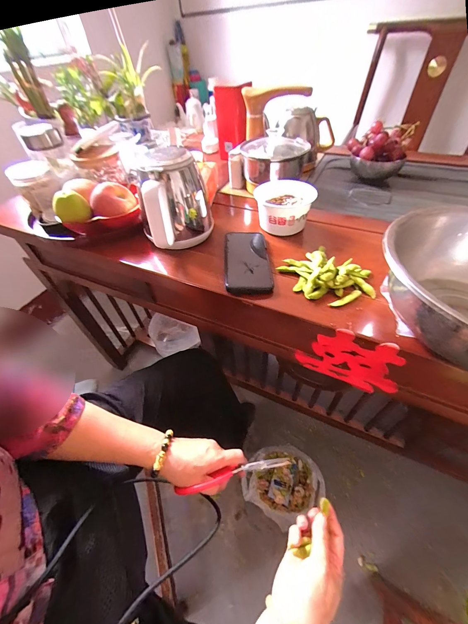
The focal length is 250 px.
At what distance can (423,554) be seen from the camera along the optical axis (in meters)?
0.73

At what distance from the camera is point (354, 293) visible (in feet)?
1.27

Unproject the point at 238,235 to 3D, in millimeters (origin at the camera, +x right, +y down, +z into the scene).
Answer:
(10, -156, 520)

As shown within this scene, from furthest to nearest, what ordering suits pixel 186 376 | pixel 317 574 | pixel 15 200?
1. pixel 186 376
2. pixel 15 200
3. pixel 317 574

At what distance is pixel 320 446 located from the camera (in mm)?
912

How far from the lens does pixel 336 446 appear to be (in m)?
0.91

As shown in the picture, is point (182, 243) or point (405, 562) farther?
point (405, 562)

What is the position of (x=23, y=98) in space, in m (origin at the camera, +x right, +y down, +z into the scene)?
(-0.475, -0.482, 0.574)

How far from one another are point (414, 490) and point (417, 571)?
0.672 ft

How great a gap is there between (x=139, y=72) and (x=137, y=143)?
9.71 inches

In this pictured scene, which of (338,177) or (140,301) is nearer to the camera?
(140,301)

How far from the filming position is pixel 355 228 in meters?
0.53

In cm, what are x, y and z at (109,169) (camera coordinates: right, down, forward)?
(-27.8, -31.9, 56.7)

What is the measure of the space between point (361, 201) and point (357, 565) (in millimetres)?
982

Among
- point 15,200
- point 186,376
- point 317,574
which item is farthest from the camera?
point 186,376

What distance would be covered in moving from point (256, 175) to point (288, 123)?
204 mm

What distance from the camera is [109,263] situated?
19.50 inches

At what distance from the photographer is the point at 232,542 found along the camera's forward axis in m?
0.75

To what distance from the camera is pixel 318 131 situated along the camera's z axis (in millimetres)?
716

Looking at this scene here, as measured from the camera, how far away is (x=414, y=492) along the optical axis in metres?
0.84

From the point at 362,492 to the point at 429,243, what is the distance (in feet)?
2.76

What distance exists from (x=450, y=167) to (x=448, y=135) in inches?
34.63

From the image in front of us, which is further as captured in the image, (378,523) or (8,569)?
(378,523)
